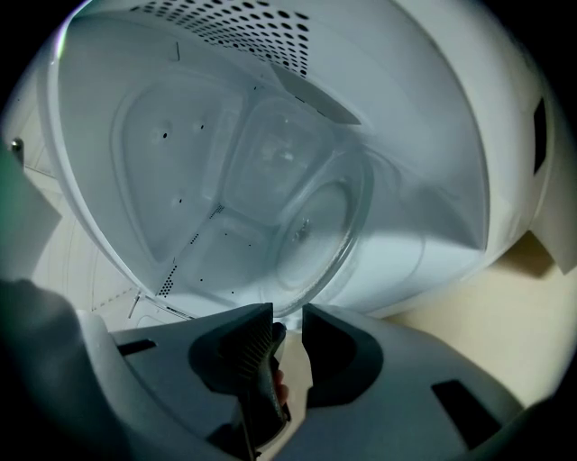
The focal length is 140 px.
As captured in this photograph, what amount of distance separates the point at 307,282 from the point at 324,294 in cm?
3.7

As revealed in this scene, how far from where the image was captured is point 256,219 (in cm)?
36.5

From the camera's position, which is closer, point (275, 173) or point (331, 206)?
point (331, 206)

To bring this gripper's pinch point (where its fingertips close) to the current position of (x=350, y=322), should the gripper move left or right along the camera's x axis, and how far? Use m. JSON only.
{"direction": "right", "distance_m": 0.045}

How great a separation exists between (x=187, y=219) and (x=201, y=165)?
0.10 meters

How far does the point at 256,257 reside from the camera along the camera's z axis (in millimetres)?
322

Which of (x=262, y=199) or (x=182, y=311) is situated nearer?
(x=182, y=311)

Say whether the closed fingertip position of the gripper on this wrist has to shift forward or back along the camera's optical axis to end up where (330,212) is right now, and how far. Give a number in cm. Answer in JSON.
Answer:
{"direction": "forward", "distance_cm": 7.7}

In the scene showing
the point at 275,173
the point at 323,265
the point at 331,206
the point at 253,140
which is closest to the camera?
the point at 323,265

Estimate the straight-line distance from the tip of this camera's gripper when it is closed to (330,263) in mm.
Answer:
72

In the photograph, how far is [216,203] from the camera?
1.043ft

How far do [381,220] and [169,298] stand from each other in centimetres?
29.7

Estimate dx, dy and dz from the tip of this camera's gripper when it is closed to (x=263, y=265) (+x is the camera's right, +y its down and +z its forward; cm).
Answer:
(-4.1, 1.4, 20.2)

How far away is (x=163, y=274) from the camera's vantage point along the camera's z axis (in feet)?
0.55

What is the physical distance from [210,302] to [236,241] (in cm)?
15.7

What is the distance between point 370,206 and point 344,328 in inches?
4.36

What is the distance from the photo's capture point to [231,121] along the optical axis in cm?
17.2

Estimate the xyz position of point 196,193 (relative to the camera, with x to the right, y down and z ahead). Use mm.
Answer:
(-162, -80, 221)

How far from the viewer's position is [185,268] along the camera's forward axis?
0.695 feet

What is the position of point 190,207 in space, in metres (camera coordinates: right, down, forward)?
(-0.171, -0.052, 0.217)

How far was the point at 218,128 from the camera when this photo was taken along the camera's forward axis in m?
0.17

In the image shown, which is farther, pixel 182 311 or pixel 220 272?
pixel 220 272

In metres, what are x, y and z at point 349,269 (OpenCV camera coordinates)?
(0.059, 0.030, 0.115)

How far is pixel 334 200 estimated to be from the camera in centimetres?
18.4

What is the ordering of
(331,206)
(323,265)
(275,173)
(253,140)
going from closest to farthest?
(323,265)
(331,206)
(253,140)
(275,173)

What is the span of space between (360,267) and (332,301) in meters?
0.04

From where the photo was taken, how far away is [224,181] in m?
0.28
